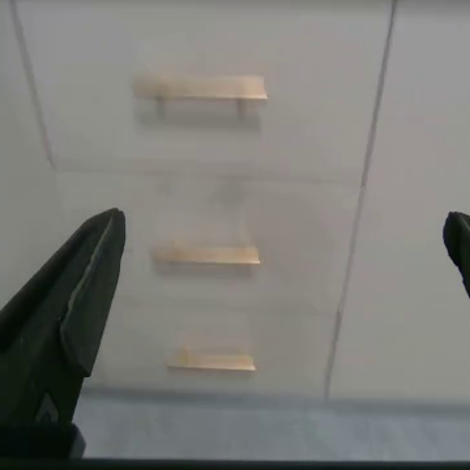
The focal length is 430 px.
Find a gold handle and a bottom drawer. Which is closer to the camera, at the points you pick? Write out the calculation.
Gold handle: at (187, 255), depth ≈ 61.5 cm
Bottom drawer: at (161, 337), depth ≈ 72.4 cm
Compare the depths: 61.5 < 72.4
Closer: gold handle
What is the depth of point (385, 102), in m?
0.484
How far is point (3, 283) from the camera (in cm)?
66.0
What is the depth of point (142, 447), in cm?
74.7
